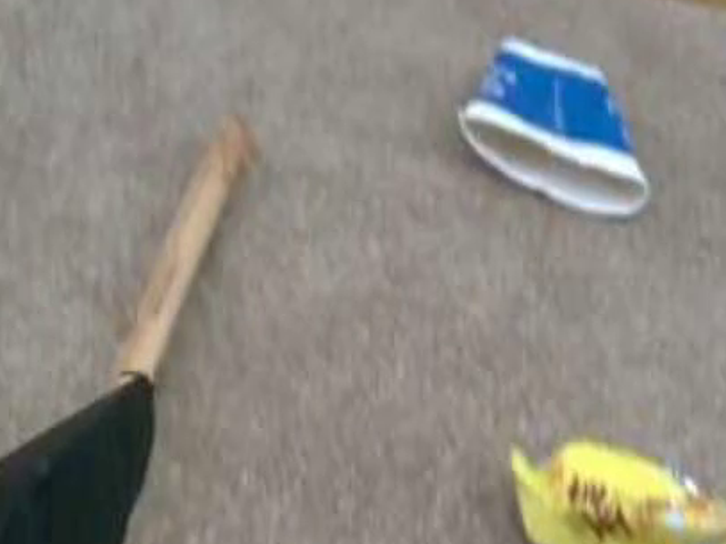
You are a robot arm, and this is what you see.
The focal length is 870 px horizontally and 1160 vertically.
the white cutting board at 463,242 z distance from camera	white cutting board not found
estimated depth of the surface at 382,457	36.8 centimetres
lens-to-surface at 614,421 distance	41.2 centimetres
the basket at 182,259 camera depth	no basket in view
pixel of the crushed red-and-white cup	not in this picture
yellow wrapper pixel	628,525
